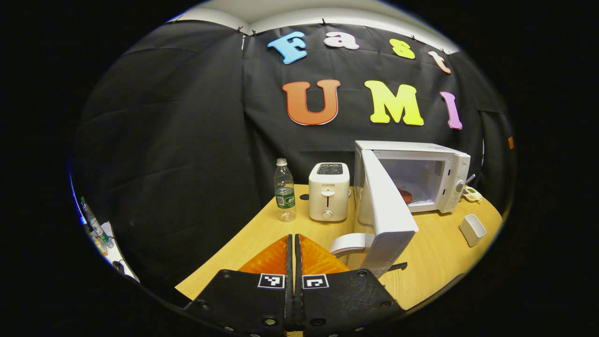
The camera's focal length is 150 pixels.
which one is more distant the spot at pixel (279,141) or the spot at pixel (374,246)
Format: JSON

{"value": "spot at pixel (279,141)"}

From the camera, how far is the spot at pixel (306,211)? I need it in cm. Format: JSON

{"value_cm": 50.1}

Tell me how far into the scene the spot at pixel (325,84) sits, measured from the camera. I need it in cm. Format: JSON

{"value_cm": 66.6}

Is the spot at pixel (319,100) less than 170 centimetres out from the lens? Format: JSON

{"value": true}

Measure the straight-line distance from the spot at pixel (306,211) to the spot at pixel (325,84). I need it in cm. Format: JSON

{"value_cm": 70.8}

